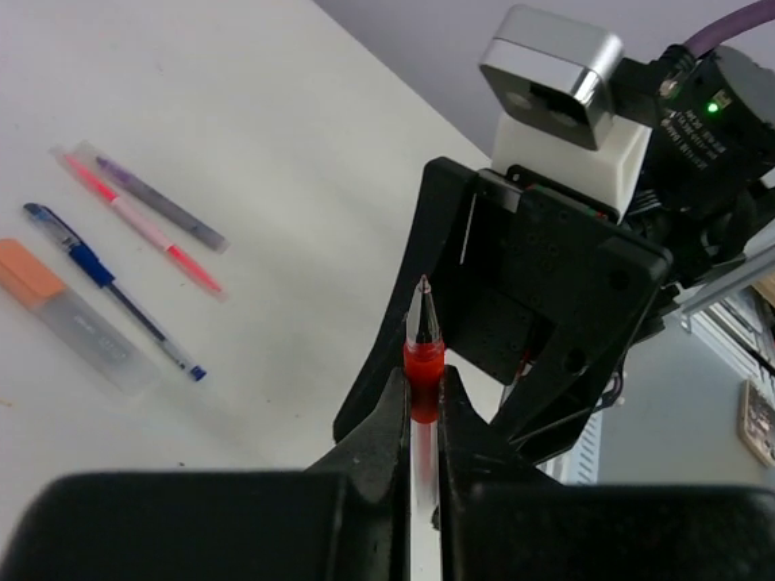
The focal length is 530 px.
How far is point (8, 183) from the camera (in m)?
0.333
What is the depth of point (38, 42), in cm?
39.6
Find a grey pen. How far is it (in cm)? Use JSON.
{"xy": [154, 199], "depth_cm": 38.1}
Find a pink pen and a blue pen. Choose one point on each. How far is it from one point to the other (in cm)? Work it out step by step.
Pink pen: at (130, 215), depth: about 36.6 cm
Blue pen: at (42, 216), depth: about 32.9 cm
Offset in the image plane: about 3.5 cm
Depth offset = 36.6 - 32.9 = 3.7 cm
Total distance = sqrt(offset in the image plane^2 + depth offset^2) = sqrt(3.5^2 + 3.7^2) = 5.1 cm
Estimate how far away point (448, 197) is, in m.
0.211
